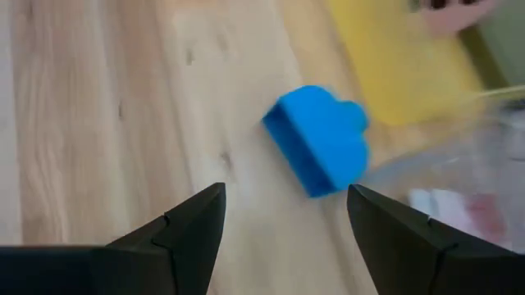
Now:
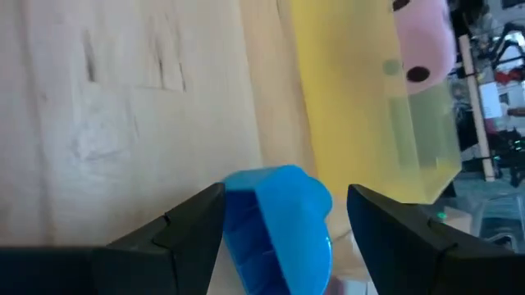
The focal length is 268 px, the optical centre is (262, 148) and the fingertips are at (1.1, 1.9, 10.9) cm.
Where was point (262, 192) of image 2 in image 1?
[292, 108]
